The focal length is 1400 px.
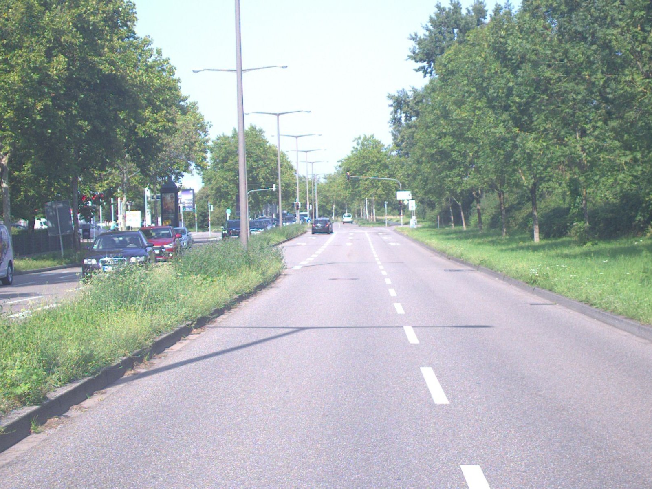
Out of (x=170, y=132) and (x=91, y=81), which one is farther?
(x=170, y=132)

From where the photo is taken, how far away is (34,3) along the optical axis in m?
56.3

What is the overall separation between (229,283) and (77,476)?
658 inches

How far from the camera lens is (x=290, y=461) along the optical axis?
9.14 meters

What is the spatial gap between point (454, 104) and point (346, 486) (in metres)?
59.0

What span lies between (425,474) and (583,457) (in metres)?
1.17

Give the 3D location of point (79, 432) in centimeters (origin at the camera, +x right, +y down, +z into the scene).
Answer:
(-181, 137, 1023)

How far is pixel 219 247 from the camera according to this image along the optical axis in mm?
30145

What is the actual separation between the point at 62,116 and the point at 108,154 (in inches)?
760

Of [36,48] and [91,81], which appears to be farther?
[91,81]

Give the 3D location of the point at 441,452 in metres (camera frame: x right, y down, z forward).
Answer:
(0.79, 1.40, 9.47)

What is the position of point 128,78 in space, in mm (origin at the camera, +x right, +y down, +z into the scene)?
(-8589, -7211, 60862)

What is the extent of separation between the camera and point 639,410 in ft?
37.6

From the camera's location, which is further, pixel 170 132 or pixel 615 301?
pixel 170 132

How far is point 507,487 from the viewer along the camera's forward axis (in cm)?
809

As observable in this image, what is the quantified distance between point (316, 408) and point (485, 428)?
5.51ft

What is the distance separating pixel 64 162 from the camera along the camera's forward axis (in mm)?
67407

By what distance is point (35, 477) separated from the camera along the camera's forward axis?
333 inches

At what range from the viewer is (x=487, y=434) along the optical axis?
10.2m

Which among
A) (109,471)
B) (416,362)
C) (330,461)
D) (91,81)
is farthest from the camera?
(91,81)

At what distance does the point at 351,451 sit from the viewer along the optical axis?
9410 mm

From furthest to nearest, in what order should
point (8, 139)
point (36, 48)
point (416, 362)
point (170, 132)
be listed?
point (170, 132), point (8, 139), point (36, 48), point (416, 362)

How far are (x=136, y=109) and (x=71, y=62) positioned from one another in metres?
7.39
